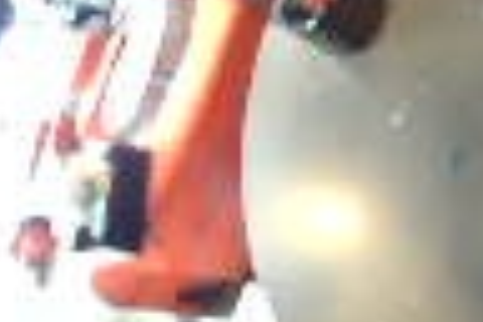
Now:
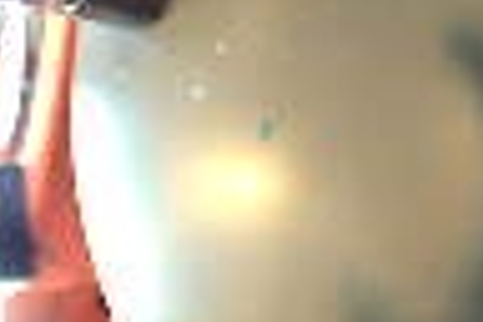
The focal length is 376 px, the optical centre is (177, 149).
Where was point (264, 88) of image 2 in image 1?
[458, 128]
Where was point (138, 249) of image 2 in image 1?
[307, 240]
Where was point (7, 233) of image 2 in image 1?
[126, 208]
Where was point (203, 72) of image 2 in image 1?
[404, 104]
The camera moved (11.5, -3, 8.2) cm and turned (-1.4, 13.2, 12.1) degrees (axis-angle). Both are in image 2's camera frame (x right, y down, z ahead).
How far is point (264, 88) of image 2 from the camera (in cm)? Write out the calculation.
Match in image 1: (458, 128)
Lens distortion: too large to triangulate
Estimated depth ≈ 27.6 cm
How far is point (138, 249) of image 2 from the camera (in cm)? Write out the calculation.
Match in image 1: (307, 240)
Lens distortion: too large to triangulate
Estimated depth ≈ 39.4 cm
